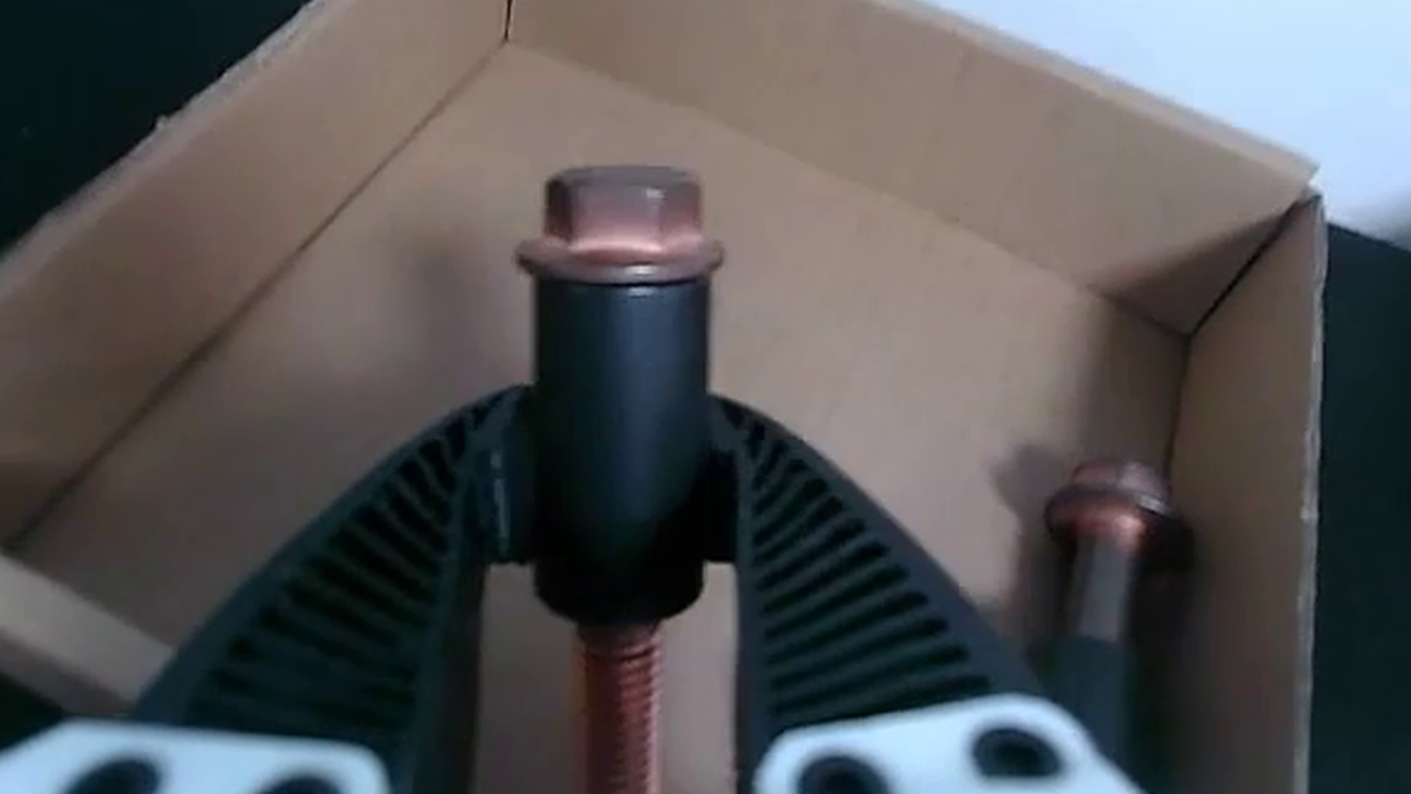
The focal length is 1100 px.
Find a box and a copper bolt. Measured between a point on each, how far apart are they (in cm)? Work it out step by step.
Box: at (1006, 269), depth ≈ 20.9 cm
Copper bolt: at (1111, 519), depth ≈ 16.0 cm
Gap across the image ≈ 3.5 cm
Depth gap = 20.9 - 16.0 = 4.9 cm
Distance = √(gap across the image² + depth gap²) = √(3.5² + 4.9²) = 6.0 cm
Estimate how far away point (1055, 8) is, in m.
0.238
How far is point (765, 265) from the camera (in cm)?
20.2
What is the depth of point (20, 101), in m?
0.207
